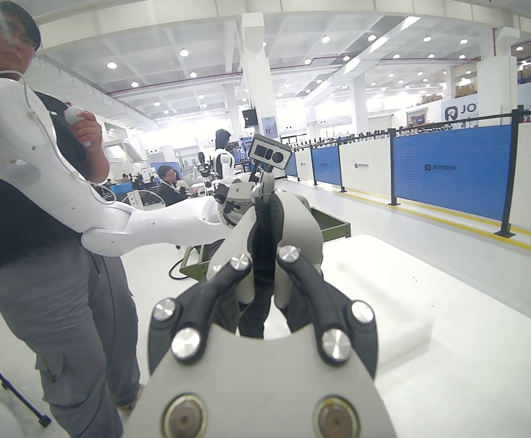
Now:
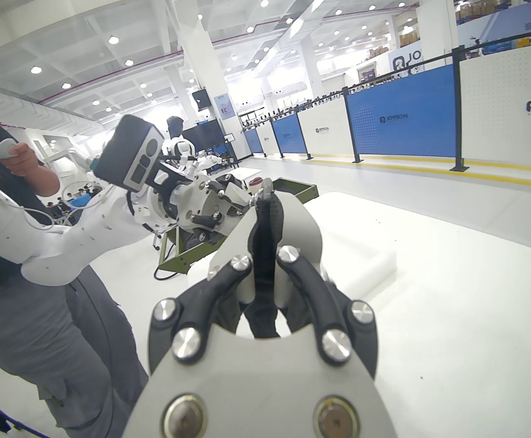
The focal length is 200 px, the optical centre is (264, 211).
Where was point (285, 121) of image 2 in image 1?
[325, 151]
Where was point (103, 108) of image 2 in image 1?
[161, 110]
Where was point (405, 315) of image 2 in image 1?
[432, 392]
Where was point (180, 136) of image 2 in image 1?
[224, 148]
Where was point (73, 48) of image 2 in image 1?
[147, 53]
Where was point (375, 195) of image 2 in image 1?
[407, 243]
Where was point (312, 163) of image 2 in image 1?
[344, 197]
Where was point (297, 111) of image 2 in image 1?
[339, 143]
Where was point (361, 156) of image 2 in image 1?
[398, 199]
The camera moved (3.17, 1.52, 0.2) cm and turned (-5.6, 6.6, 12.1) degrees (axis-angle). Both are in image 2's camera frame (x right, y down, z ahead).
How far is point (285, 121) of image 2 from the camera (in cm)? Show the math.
Match in image 1: (325, 151)
Lens distortion: small
With the camera's turn undone = (325, 151) rotated by (5.6, -6.6, -12.1) degrees = (286, 122)
Parallax in x = 286 - 285 = 1 px, too small to triangulate
Estimated depth ≈ 432.8 cm
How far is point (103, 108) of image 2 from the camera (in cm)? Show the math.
Match in image 1: (161, 110)
Lens distortion: too large to triangulate
Estimated depth ≈ 738.9 cm
